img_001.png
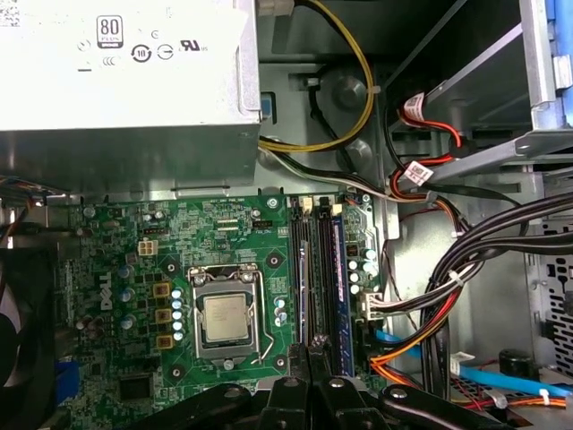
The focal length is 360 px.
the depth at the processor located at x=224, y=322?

approximately 10.0 inches

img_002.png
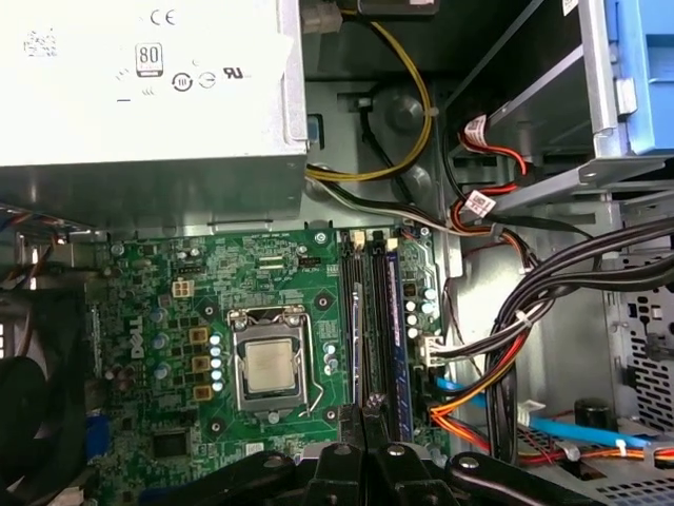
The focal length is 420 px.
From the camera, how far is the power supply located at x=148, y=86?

approximately 5.4 inches

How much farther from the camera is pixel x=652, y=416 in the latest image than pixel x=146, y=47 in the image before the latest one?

7.0 inches

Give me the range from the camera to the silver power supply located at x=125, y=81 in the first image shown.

approximately 4.8 inches

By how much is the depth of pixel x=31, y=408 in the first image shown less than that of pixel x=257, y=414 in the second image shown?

3.5 inches

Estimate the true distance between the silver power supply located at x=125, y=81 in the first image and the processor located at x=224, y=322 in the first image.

approximately 7.0 inches

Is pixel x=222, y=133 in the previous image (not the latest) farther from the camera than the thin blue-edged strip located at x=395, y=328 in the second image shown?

no

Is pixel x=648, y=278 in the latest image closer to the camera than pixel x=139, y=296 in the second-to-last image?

yes

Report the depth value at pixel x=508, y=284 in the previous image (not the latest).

approximately 12.0 inches

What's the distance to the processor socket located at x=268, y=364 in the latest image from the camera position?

approximately 10.6 inches

